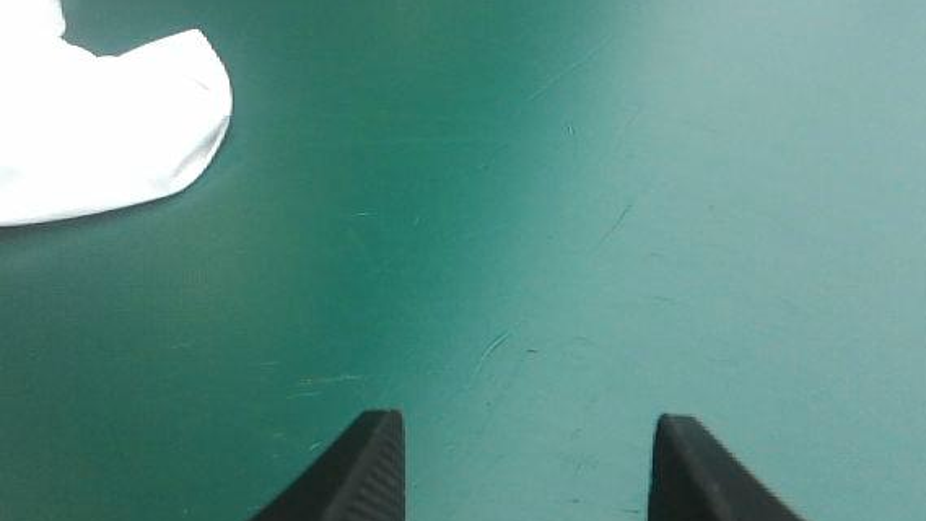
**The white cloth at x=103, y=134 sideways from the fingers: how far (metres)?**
left by 0.177m

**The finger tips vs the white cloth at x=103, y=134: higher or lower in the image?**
lower

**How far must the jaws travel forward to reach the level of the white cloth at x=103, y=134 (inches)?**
~9.2in

